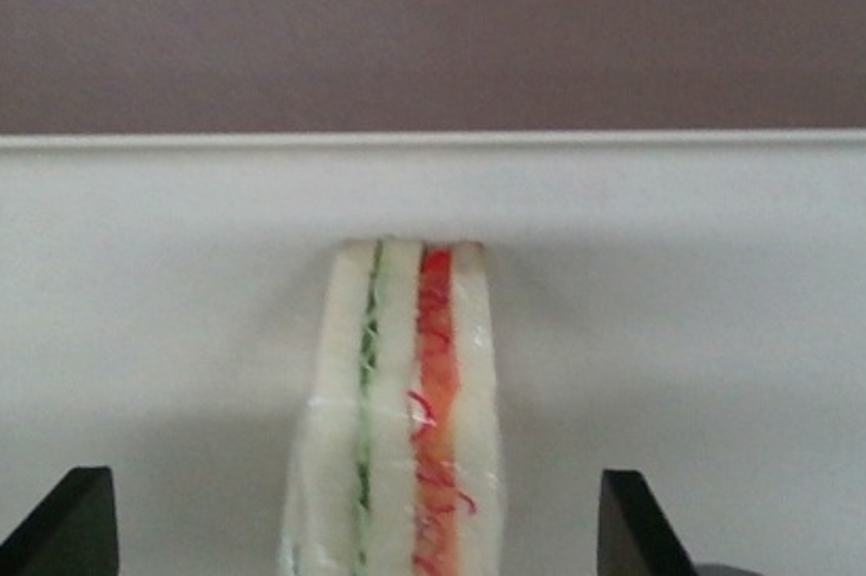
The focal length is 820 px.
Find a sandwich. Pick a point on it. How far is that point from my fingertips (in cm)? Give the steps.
Where the fingertips would meet: at (364, 481), depth: about 16.3 cm
Sandwich: at (394, 486), depth: about 20.3 cm
Ahead = object depth - fingertip depth = 20.3 - 16.3 = 4.0 cm
Right of the fingertips: about 0.5 cm
Down from the fingertips: about 1.4 cm
Distance = sqrt(ahead^2 + right^2 + down^2) = sqrt(4.0^2 + 0.5^2 + 1.4^2) = 4.3 cm
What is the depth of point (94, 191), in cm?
25.8
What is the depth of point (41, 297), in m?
0.261
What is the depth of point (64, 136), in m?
0.256
